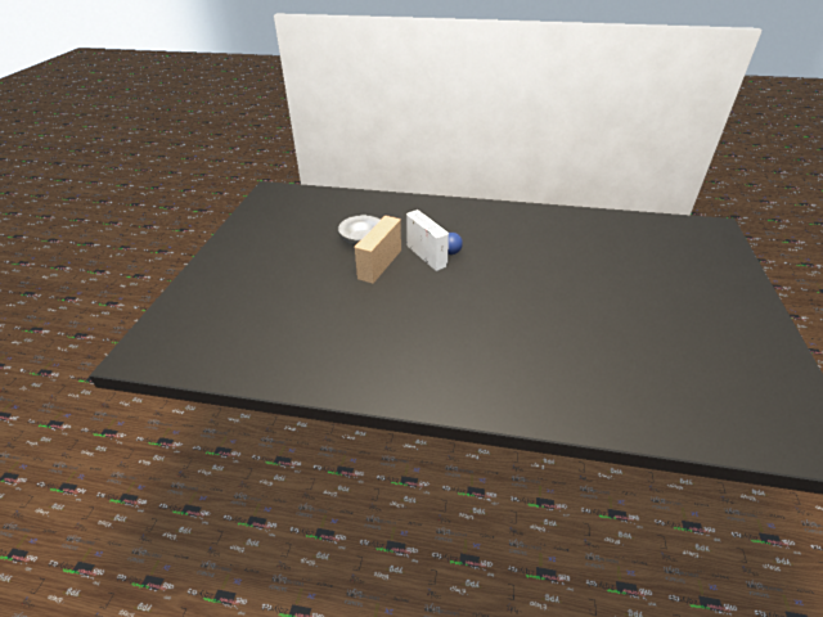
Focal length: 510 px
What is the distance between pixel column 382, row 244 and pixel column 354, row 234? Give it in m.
0.144 m.
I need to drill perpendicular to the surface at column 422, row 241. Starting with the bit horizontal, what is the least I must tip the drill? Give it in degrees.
0 deg.
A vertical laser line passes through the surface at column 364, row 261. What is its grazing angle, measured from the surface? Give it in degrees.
0 deg.
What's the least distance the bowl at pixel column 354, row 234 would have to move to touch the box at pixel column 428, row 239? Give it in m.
0.049 m.
